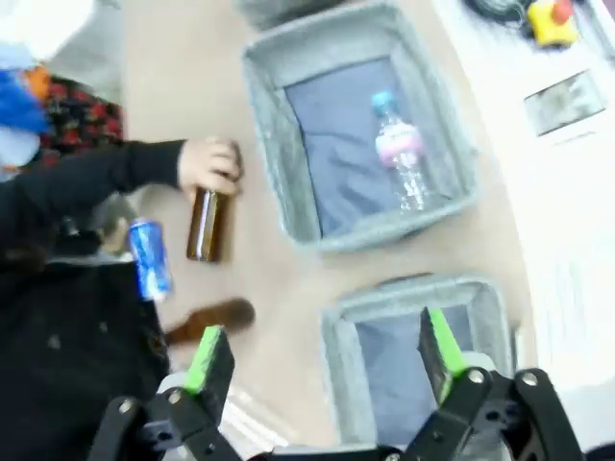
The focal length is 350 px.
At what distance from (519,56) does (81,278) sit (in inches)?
36.02

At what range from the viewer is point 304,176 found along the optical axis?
0.457 m

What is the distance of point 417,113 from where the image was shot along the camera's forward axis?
0.427m

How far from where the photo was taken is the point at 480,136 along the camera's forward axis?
1.354 feet

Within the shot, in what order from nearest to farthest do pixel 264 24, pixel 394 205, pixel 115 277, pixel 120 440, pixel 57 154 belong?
pixel 120 440
pixel 394 205
pixel 264 24
pixel 115 277
pixel 57 154

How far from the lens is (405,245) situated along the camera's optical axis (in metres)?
0.451

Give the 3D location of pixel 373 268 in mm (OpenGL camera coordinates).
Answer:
(87, -43, -464)

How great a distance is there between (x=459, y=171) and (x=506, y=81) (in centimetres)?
30.0

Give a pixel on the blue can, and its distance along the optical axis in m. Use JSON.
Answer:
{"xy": [148, 259], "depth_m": 0.532}

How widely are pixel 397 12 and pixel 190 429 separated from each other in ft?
1.533

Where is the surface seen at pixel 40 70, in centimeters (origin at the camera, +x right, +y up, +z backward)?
(-78.4, 48.5, -71.6)

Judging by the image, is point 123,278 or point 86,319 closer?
point 86,319

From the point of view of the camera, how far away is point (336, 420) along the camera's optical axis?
0.400 metres

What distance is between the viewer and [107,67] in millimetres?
1689

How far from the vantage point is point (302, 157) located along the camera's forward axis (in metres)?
0.462

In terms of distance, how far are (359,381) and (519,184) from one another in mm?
415

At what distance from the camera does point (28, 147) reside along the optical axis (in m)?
0.703

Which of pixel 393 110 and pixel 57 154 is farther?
pixel 57 154
